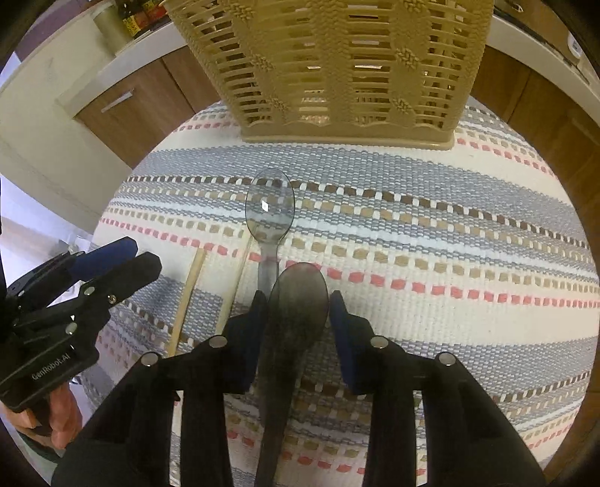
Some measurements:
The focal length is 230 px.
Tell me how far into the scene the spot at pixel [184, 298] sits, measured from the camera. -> 14.9 centimetres
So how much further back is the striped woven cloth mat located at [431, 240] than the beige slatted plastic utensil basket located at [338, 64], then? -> 2.6 centimetres
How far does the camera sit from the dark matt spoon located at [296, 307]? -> 12.4 centimetres
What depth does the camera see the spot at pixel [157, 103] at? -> 34.8 centimetres
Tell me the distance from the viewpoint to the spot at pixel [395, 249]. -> 13.1 centimetres
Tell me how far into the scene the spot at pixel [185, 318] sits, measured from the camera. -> 14.4 centimetres
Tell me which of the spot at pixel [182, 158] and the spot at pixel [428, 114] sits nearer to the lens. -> the spot at pixel [428, 114]
